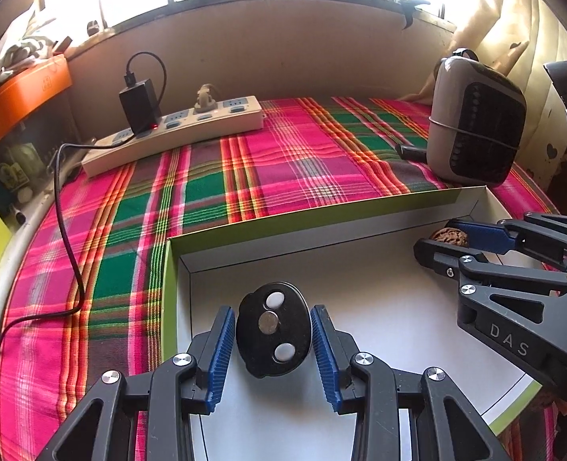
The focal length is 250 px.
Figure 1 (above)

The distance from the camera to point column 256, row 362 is 9.9 cm.
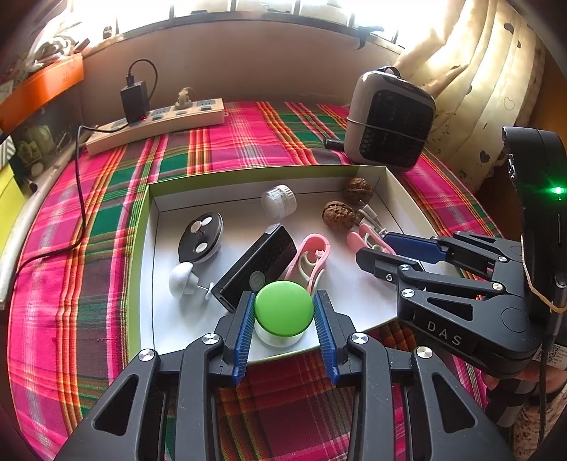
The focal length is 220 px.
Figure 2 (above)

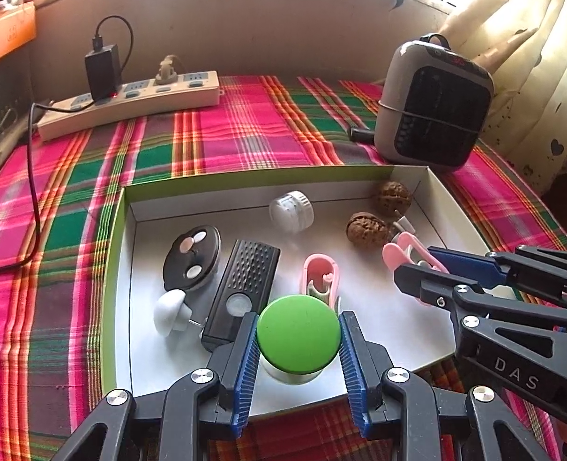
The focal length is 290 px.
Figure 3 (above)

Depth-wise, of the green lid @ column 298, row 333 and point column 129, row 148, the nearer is the green lid @ column 298, row 333.
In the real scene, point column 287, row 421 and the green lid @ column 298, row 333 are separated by 5.9 cm, point to point.
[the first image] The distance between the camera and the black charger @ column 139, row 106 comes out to 23.6 cm.
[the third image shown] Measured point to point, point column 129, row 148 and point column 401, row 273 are 27.2 cm apart.
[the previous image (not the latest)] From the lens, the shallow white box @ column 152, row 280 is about 14.0 cm away.
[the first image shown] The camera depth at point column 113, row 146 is 24.5 cm.
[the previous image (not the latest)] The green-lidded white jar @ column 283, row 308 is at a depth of 10.4 cm.
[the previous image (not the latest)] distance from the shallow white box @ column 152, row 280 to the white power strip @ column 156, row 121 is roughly 26.2 cm
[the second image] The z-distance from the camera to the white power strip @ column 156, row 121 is 25.8 cm.
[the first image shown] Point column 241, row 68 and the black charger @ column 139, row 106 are 21.5 cm apart.
